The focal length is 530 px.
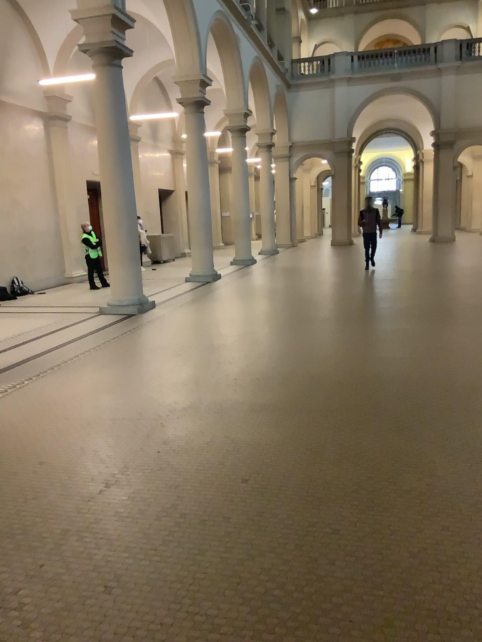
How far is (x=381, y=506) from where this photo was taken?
276 cm

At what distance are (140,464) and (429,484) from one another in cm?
173

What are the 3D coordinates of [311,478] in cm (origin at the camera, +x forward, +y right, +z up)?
(309, 41, -96)

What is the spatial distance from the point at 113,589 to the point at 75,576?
0.21m

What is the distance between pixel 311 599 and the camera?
2.13m

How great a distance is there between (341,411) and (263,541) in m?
1.74

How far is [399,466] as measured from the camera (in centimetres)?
317

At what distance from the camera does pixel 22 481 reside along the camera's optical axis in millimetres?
3209

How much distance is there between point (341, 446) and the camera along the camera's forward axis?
3.49 m

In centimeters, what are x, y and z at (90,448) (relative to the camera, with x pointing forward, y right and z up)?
(362, -102, -92)

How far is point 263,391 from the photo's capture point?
4602 mm

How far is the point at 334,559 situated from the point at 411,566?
0.33 metres

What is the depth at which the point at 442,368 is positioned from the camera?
4898 millimetres

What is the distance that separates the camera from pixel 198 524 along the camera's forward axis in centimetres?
268

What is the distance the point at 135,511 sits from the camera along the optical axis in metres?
2.82

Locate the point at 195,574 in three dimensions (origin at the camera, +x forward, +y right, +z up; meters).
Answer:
(2.30, -0.19, -1.13)
